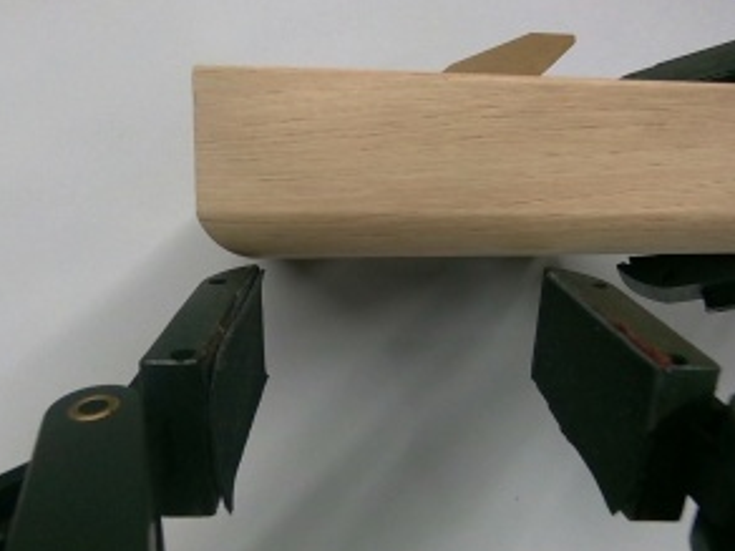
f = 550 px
What's the distance from my viewpoint to the block at <532, 162>?
(a) 16.6 centimetres
(b) 9.4 centimetres
(b)
Based on this photo, what's the distance between the point at <539, 202> and the block at <532, 162>?
0.7 centimetres.
Is it the case that the point at <622, 94> lies farther from the camera than the point at <270, 300>?
(a) No
(b) Yes
(a)
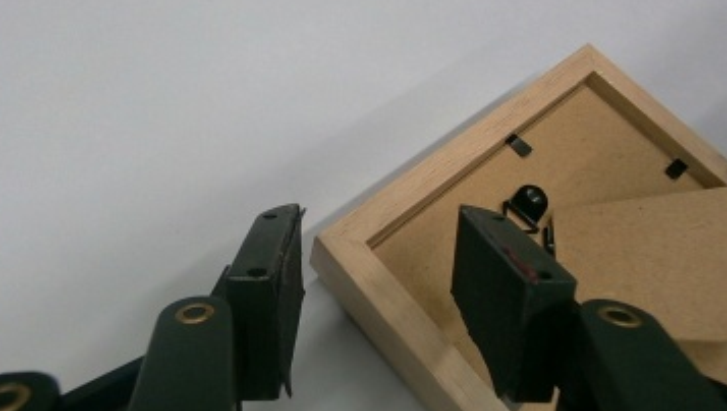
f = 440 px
What's the distance from my viewpoint to the point at <92, 318>?
(a) 11.9 centimetres
(b) 5.5 centimetres
(a)
Based on this photo, what's the distance between the brown backing board at <607, 149> and the point at <499, 294>?
(a) 15.2 centimetres
(b) 9.7 centimetres
(c) 23.9 centimetres
(b)
Is it the case that the fold-out stand at <679, 259> lies farther from the camera than the brown backing board at <607, 149>?
(a) No
(b) Yes
(a)
